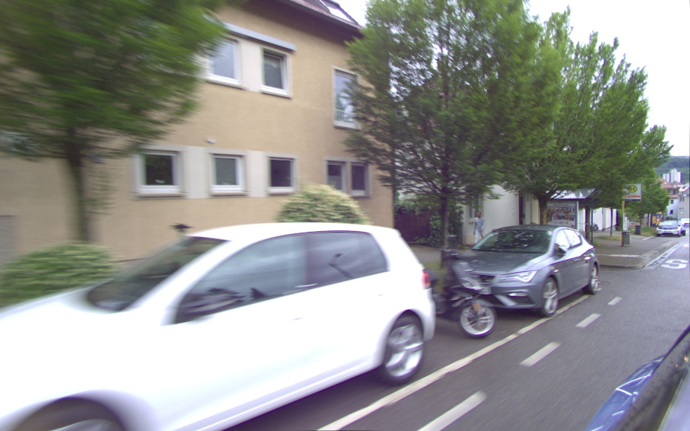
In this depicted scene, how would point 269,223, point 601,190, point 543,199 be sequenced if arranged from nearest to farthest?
1. point 269,223
2. point 543,199
3. point 601,190

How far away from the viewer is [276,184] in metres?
11.7

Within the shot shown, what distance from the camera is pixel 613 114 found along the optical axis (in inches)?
457

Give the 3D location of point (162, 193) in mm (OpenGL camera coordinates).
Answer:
(-3946, 389, -7917)

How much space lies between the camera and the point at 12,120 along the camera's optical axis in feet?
10.7

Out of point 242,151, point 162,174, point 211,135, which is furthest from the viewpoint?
point 162,174

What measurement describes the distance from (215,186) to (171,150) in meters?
1.27

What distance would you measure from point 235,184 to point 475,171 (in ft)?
19.4

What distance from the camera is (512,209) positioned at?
21148 millimetres

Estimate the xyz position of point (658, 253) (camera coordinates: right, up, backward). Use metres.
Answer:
(13.04, -1.65, -14.61)

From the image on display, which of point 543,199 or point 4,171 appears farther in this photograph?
point 543,199

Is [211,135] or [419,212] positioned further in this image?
[419,212]

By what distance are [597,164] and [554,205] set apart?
3214 millimetres

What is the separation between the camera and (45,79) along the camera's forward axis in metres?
3.17

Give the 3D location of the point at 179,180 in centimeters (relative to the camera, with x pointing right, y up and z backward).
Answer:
(-374, 69, -828)

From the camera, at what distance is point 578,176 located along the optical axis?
46.9 ft

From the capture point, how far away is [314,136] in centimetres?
1079

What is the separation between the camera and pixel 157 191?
782 cm

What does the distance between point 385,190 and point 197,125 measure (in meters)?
6.87

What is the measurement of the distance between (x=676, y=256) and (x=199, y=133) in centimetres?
1879

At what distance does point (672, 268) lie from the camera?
11163 millimetres

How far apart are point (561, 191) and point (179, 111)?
14.4 m

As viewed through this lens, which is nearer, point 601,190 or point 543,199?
point 543,199
